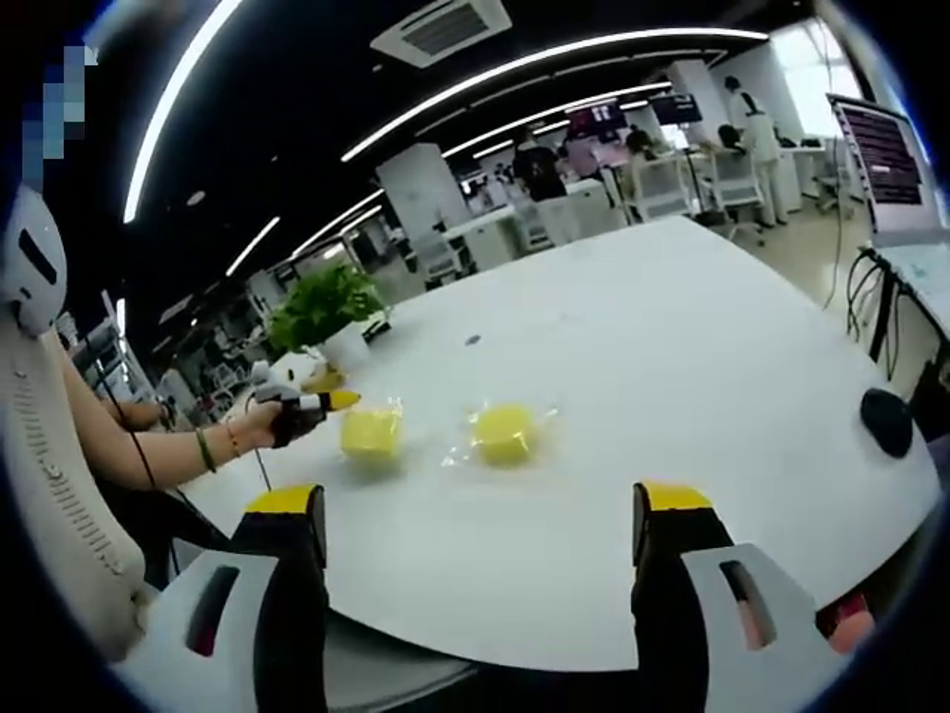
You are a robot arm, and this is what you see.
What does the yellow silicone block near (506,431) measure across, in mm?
76mm
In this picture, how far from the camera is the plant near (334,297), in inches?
33.3in
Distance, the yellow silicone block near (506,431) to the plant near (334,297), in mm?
705mm
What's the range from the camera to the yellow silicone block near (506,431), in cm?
36.8cm
